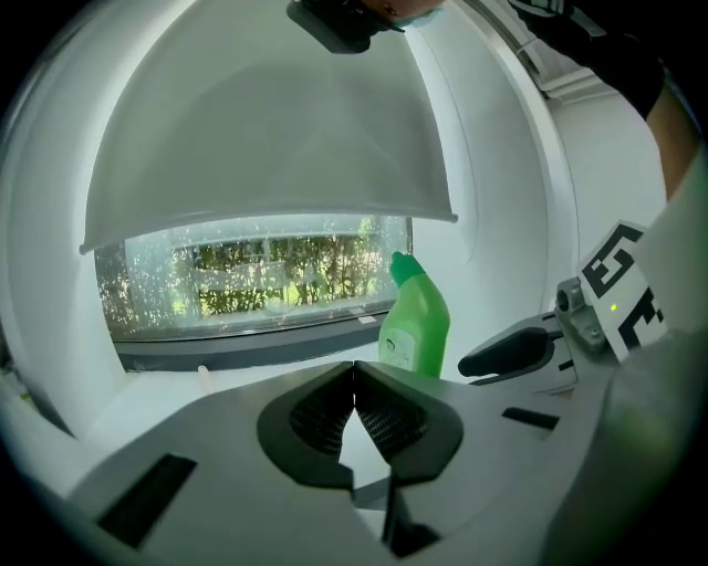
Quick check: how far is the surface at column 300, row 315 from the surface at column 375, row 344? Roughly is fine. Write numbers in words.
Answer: ten inches
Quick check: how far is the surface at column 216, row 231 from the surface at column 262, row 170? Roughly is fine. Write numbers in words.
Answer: twelve inches
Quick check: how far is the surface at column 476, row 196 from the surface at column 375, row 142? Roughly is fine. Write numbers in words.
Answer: ten inches
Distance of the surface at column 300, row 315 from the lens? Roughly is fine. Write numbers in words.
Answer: twenty inches
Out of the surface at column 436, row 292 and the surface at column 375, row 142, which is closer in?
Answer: the surface at column 436, row 292
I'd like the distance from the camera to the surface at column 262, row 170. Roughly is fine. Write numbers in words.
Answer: eight inches
